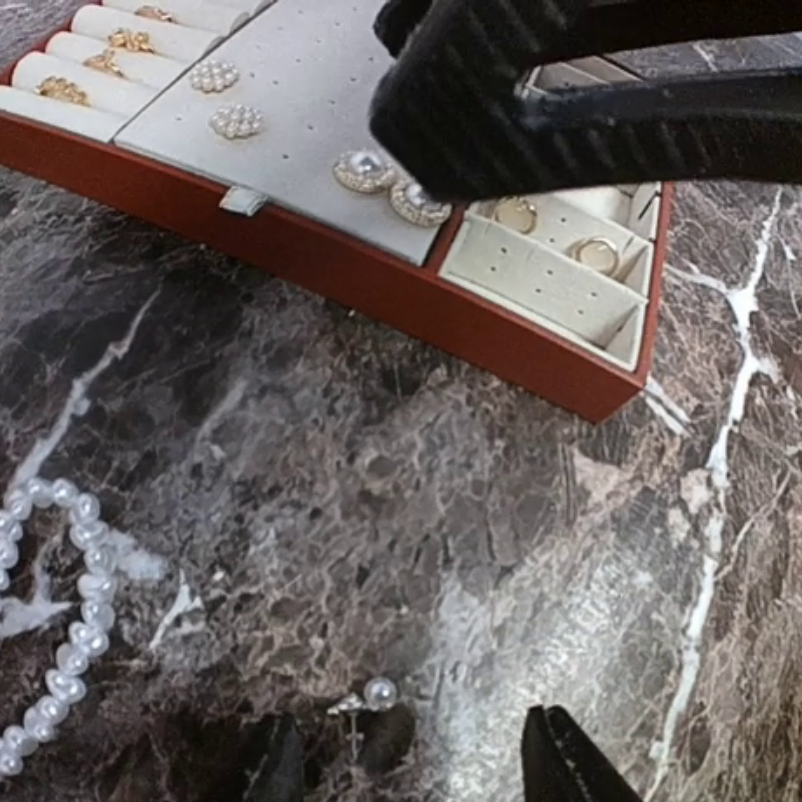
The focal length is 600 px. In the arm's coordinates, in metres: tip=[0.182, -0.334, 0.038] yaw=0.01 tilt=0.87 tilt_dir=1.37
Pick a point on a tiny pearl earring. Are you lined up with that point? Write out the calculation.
Tiny pearl earring: pixel (373, 696)
Where the gripper would land if it went straight down: (381, 725)
Error right in the image ≈ -0.002 m
Error up in the image ≈ 0.007 m
Image right, in the arm's axes = (cos(yaw), sin(yaw)) = (cos(0.01), sin(0.01)) = (1.000, 0.010)
Image up, in the arm's axes = (-sin(yaw), cos(yaw)) = (-0.010, 1.000)
Move = error right · image right + error up · image up = -0.002 · (1.000, 0.010) + 0.007 · (-0.010, 1.000) = (-0.002, 0.007) m
New position = tip + move = (0.182, -0.334) + (-0.002, 0.007) = (0.180, -0.327) m
Length of the move = √((-0.002)² + 0.007²) = 0.007 m
Lined up (within 0.02 m)? 0.007 < 0.02, so yes
